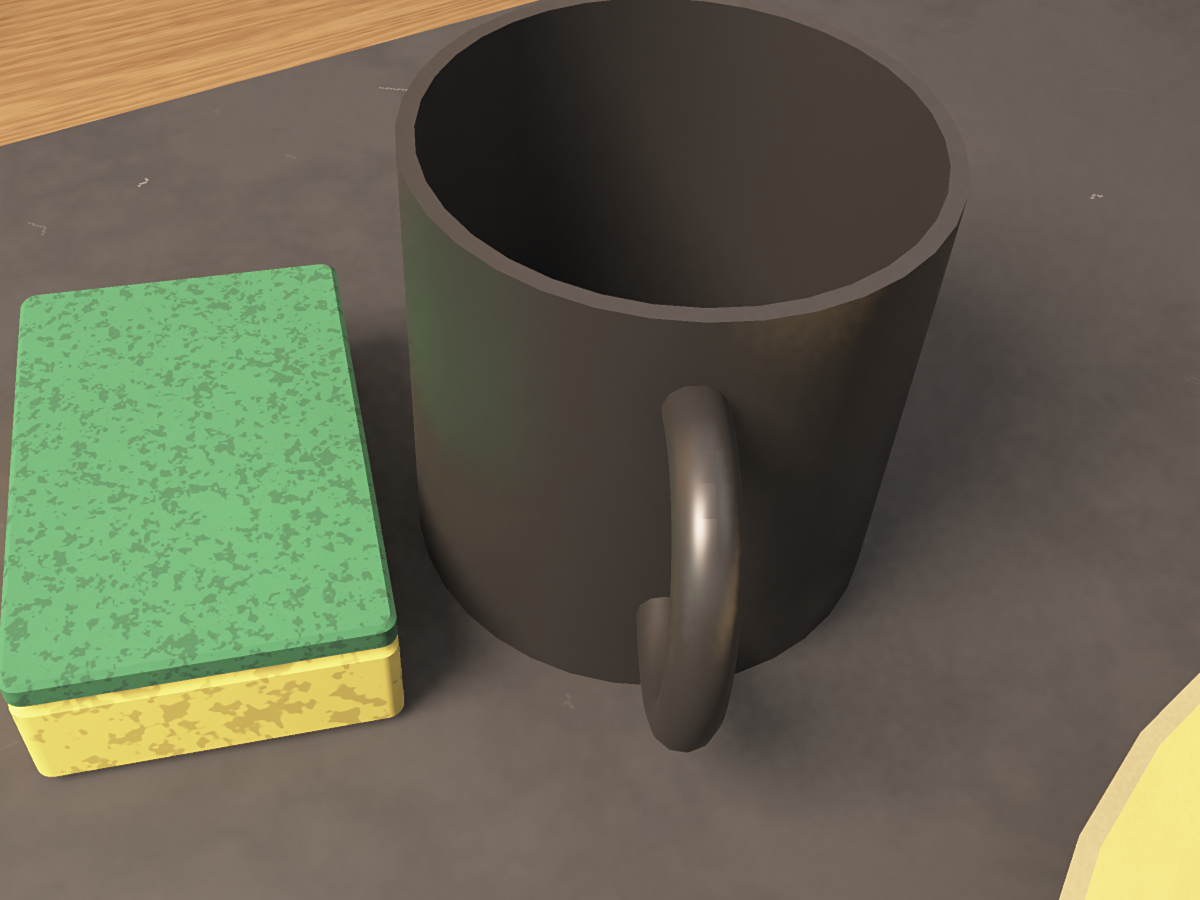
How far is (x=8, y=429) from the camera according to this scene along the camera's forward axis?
0.29m

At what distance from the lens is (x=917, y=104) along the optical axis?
22.9 centimetres

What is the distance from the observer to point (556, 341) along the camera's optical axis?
0.20 m

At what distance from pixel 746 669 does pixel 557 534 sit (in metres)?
0.05

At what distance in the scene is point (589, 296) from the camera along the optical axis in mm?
189

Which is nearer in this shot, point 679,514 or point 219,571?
point 679,514

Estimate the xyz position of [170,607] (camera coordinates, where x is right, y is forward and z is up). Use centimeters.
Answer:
(-7.0, 22.3, -2.6)

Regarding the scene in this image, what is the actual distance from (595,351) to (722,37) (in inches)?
3.45

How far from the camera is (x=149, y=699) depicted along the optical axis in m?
0.22

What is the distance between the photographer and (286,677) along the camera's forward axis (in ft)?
0.74

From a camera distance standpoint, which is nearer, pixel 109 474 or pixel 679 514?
pixel 679 514

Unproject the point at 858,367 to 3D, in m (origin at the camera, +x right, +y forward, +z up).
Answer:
(0.039, 0.205, 0.012)

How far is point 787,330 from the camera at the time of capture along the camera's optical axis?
0.19 m

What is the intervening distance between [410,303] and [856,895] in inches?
4.79

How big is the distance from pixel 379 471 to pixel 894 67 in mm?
128

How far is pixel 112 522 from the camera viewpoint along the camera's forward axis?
0.23 m

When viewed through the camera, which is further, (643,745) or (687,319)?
(643,745)
